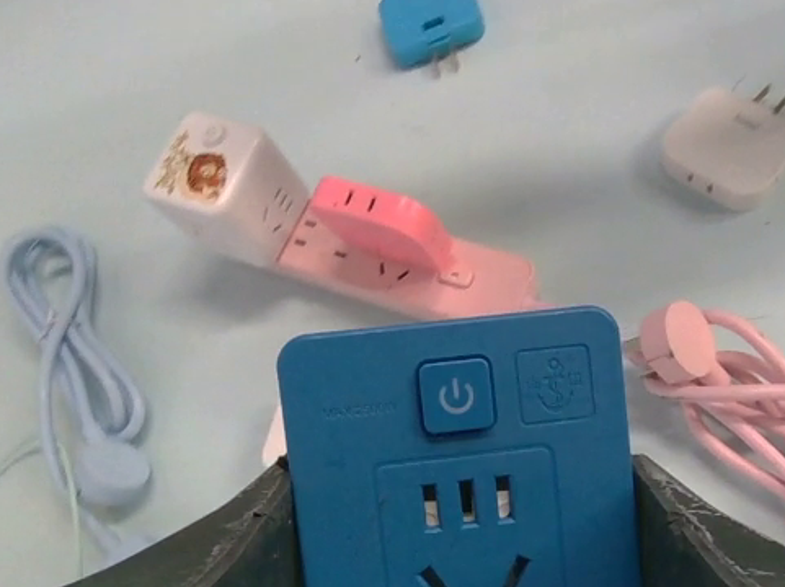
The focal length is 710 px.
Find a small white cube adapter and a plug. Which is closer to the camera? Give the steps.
Small white cube adapter: pixel (730, 144), depth ≈ 37.8 cm
Plug: pixel (446, 30), depth ≈ 45.2 cm
Depths: 37.8 < 45.2
Closer: small white cube adapter
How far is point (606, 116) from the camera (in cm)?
42.1
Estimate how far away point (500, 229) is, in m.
0.410
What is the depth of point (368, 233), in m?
0.348
